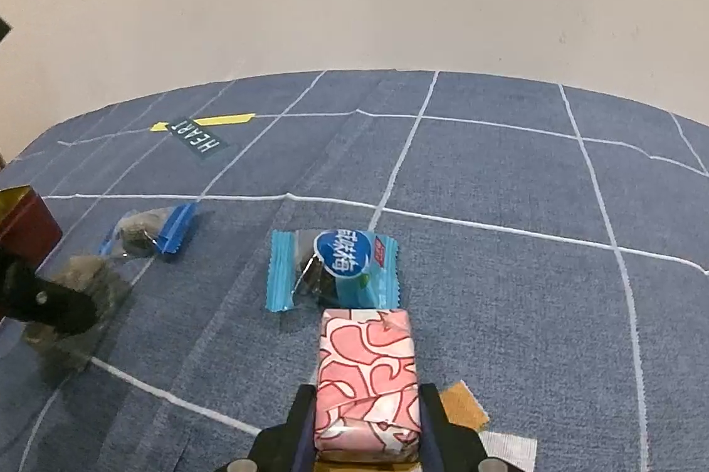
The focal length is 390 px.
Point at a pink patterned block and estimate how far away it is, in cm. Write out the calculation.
Location: (367, 376)
Edge pixels: (317, 385), (416, 386)
Size in the image = √((416 - 317)² + (386 - 385)²) = 99 px
True size ≈ 2.9 cm
Depth = focal length · true size / size in the image = 390 · 2.9 / 99 = 11.4 cm
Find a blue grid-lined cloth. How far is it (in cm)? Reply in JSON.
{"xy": [603, 266], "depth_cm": 15.9}
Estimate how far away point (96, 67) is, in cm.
44.0
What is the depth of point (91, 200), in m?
0.27
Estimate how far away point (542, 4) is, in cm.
25.9
